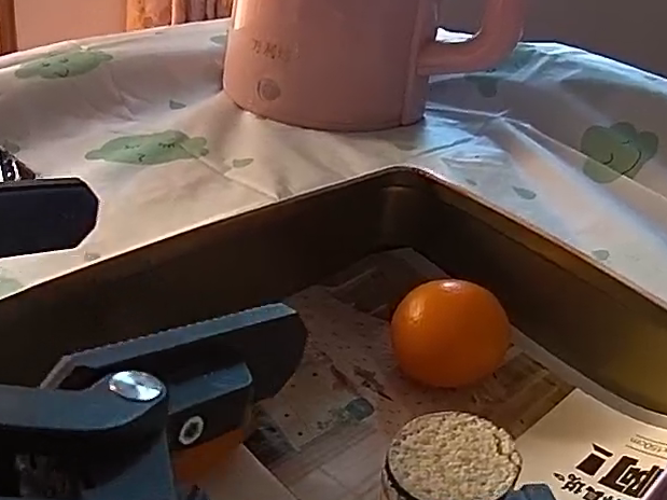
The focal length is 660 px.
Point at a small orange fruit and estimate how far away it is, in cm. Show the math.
Position in the image: (452, 324)
Edges: (390, 333), (510, 333)
Span in the image = 510 - 390 = 120 px
True span ≈ 3.9 cm
Depth = focal length * true span / span in the image = 660 * 3.9 / 120 = 21.4 cm
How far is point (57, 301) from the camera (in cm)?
17.5
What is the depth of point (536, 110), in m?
0.399
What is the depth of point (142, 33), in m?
0.452
